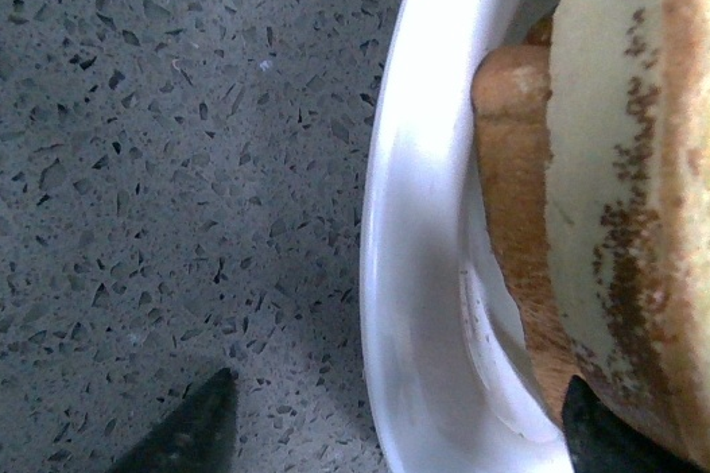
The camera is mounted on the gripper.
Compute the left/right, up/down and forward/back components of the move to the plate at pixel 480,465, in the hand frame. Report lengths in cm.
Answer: Right by 2 cm; down by 2 cm; back by 0 cm.
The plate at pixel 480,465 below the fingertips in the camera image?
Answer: Yes.
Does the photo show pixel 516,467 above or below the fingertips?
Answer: Below.
